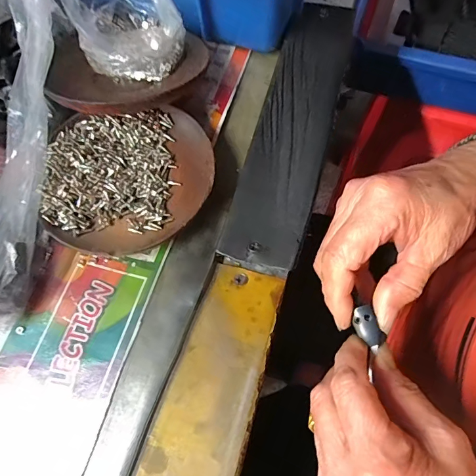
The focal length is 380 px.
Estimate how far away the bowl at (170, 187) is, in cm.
24.6
